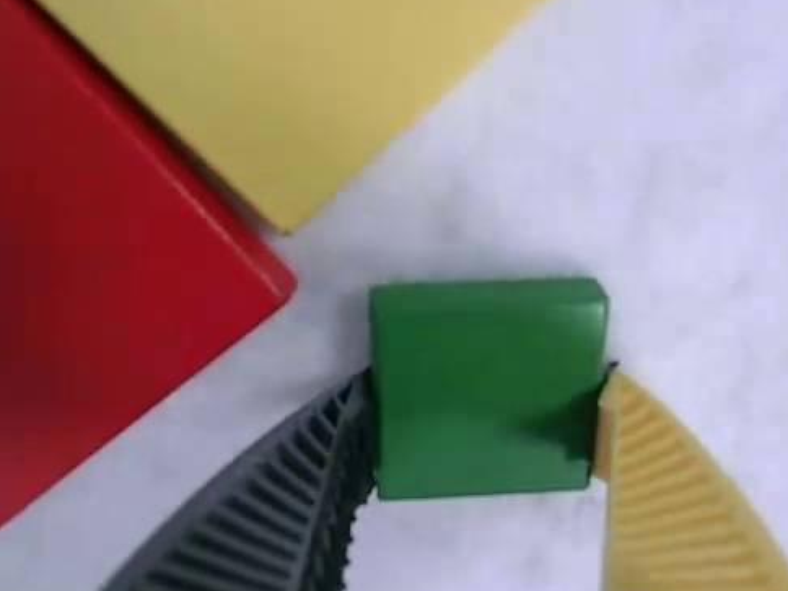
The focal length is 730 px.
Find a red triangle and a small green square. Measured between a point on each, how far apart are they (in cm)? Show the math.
Red triangle: pixel (106, 274), depth ≈ 10.8 cm
Small green square: pixel (485, 367), depth ≈ 11.1 cm
Offset across the image ≈ 5.8 cm
Depth offset = 11.1 − 10.8 = 0.3 cm
Distance = √(offset across the image² + depth offset²) = √(5.8² + 0.3²) = 5.8 cm
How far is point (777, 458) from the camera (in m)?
0.129
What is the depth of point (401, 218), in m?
0.115
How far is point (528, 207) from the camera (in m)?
0.114
